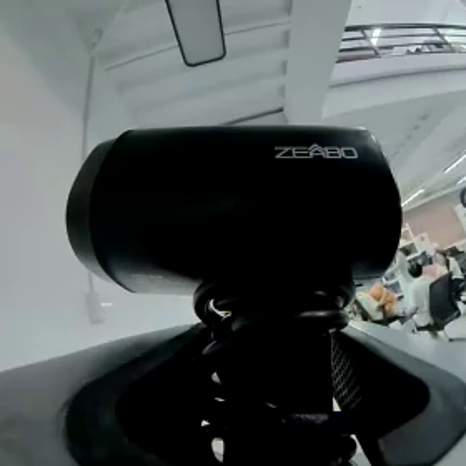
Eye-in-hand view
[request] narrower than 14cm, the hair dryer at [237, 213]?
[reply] Yes
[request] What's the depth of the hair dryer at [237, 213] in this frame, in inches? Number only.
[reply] 3.8
